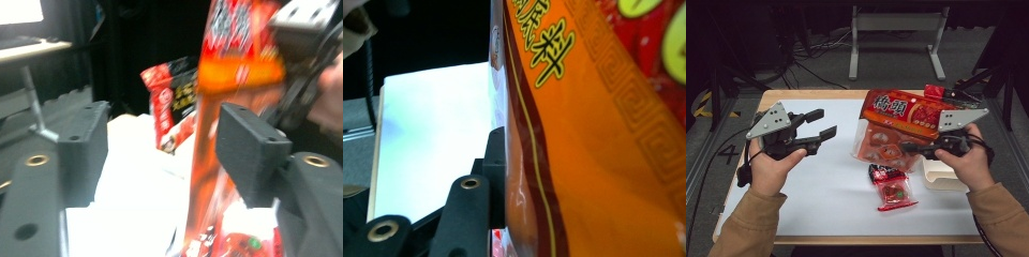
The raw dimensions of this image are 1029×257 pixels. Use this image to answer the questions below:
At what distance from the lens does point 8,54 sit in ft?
3.565

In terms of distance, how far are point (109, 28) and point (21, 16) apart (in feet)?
2.371

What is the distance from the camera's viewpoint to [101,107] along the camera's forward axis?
9.9cm

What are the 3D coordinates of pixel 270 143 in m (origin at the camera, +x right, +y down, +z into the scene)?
(0.032, 0.005, 0.078)

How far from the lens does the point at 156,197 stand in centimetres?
43.4

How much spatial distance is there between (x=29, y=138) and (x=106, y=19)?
1.144 m

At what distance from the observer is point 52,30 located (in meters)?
2.121

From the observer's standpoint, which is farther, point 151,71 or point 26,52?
point 26,52

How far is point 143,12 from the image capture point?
1.346 meters

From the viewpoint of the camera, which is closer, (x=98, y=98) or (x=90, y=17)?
(x=98, y=98)

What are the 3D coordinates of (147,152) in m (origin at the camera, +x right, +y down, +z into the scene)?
(-0.059, 0.058, 0.557)

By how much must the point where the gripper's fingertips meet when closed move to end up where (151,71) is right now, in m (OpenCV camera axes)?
(-0.030, -0.096, 0.301)

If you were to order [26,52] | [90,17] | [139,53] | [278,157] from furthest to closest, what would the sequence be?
[90,17] → [139,53] → [26,52] → [278,157]

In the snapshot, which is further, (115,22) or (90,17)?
(90,17)

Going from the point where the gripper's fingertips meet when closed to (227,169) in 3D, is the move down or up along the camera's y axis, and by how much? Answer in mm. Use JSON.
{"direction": "down", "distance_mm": 22}

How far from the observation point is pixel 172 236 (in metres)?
0.365

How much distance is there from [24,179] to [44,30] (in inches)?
97.64

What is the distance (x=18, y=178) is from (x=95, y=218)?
36.1 centimetres

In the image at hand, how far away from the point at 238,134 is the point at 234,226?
0.327 m

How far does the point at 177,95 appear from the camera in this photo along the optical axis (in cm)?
46.8

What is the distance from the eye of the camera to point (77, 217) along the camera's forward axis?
1.256 ft

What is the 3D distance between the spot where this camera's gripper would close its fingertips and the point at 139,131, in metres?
0.546

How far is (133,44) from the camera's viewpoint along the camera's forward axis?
57.96 inches

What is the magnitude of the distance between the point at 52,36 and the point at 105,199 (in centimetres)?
224.5

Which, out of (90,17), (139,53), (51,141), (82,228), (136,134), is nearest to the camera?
(82,228)

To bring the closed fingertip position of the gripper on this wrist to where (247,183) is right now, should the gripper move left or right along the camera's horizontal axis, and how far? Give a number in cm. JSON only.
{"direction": "right", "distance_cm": 3.3}

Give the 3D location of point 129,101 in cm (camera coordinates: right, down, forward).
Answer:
(-30.1, -19.7, 166.1)
